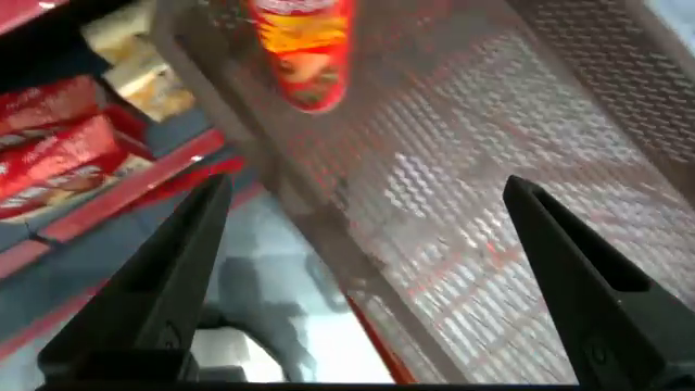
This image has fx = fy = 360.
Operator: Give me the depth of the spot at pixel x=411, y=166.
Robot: 37.3 centimetres
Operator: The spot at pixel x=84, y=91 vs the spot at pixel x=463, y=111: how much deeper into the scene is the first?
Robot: 12.1 centimetres
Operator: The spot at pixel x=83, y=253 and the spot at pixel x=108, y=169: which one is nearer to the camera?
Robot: The spot at pixel x=108, y=169
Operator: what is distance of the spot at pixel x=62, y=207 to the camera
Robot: 59.3 centimetres
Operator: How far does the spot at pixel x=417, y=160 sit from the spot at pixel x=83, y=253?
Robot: 97.8 centimetres
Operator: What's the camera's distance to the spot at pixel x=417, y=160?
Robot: 37.5 centimetres
